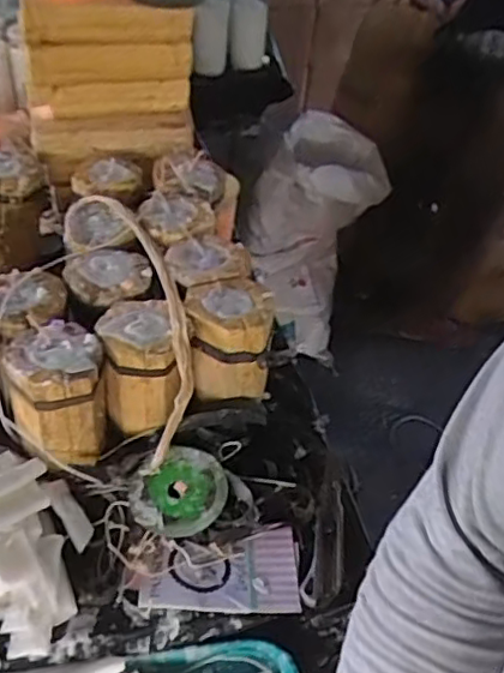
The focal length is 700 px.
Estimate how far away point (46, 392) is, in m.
0.64
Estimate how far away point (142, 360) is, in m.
0.67
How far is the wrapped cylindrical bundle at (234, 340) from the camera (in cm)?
74.1
